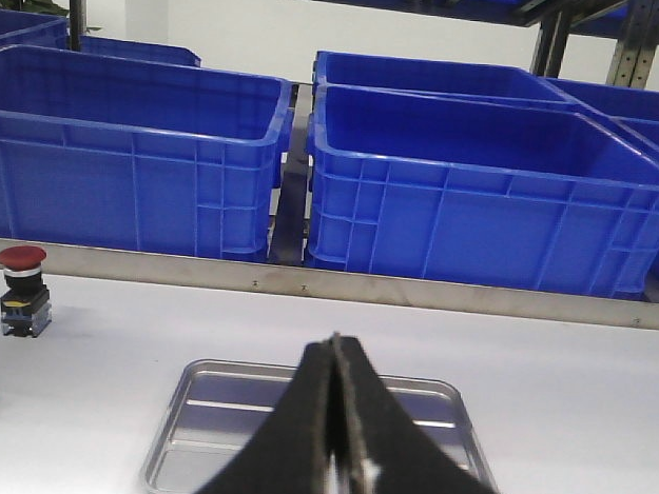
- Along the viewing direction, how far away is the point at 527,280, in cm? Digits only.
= 61.6
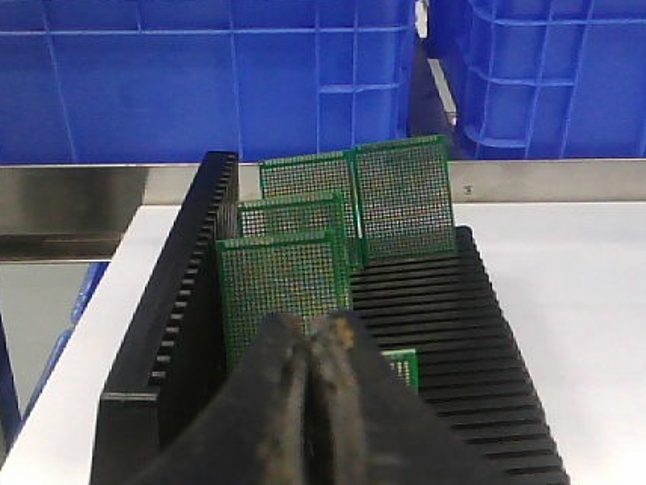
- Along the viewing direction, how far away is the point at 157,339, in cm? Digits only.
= 29.2
